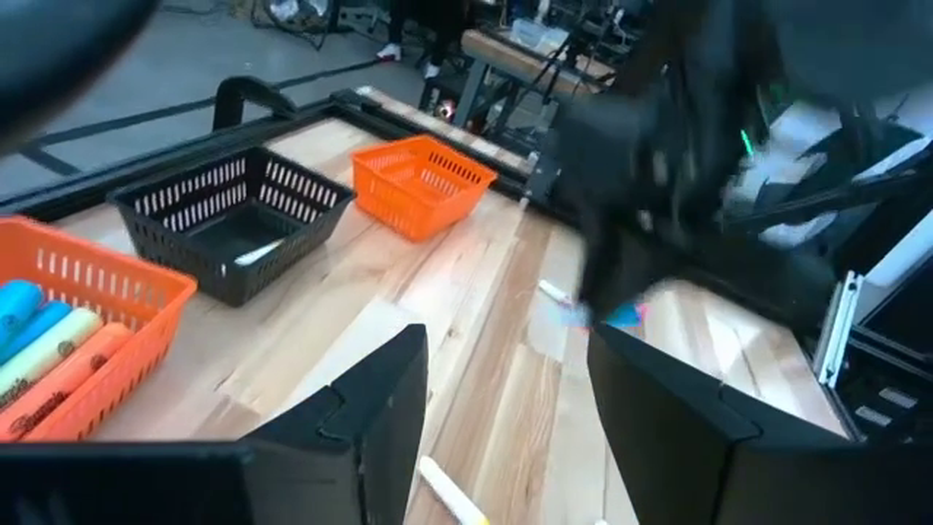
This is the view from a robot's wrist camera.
Can you tell me the distance from the gripper's fingers to the yellow marker @ column 56, row 343 (mm)? Just the number.
=> 273
Do we move right or left to line up with the black basket @ column 248, row 204?
=> left
from the fingertips, is the blue marker @ column 56, row 308 under 600 millimetres away
Return a boolean.
=> true
Moving forward 200 millimetres along where it's aimed, does the hand stay short of the black basket @ column 248, row 204? Return a boolean.
=> true
